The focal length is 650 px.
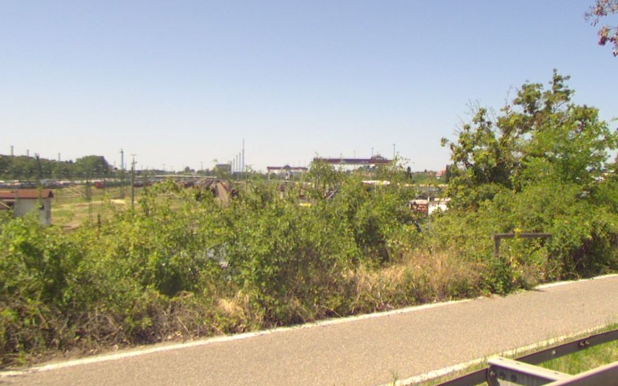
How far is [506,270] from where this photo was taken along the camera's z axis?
9386 millimetres

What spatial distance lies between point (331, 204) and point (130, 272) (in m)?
3.60

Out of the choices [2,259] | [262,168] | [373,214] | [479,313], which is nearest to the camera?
[2,259]

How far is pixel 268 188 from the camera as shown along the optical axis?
8702mm

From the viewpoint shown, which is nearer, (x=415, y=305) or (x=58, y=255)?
(x=58, y=255)

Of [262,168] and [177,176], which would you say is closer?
[177,176]

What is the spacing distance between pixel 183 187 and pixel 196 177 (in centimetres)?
46

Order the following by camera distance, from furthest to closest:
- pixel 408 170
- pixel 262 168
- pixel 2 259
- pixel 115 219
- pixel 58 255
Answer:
pixel 408 170, pixel 262 168, pixel 115 219, pixel 58 255, pixel 2 259

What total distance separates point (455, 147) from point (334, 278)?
11597mm

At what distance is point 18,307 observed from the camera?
524 cm

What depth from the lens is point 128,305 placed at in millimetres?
5764

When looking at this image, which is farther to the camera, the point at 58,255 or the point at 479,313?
the point at 479,313

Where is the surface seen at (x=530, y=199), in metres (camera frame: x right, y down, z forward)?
(4.51, 0.13, 13.29)

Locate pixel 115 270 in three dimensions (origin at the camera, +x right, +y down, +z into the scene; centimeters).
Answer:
(-167, 64, 558)

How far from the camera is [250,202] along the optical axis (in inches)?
290

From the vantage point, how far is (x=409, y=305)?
776 centimetres

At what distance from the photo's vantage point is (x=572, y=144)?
1614 centimetres

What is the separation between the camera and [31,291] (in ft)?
18.9

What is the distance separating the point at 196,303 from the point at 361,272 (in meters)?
2.32

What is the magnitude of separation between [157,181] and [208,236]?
0.81m

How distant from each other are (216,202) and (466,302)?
3412 mm

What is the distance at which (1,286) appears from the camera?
209 inches

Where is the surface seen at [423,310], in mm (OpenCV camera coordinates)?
(1324, 1322, 7532)
